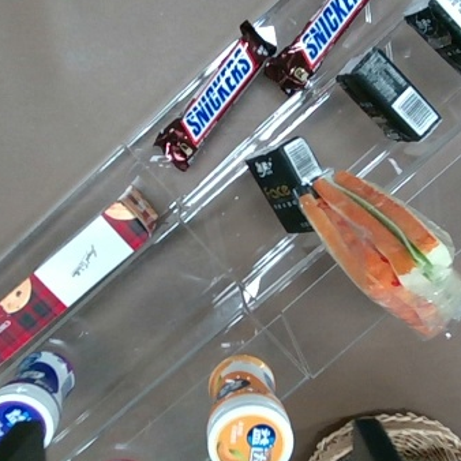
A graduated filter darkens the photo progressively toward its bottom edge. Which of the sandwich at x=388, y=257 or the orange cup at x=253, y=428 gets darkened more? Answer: the orange cup
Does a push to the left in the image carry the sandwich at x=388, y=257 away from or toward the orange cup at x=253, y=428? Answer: toward
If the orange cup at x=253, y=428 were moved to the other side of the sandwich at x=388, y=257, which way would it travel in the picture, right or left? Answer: right
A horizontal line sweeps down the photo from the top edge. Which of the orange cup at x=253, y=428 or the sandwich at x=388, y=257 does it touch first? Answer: the sandwich
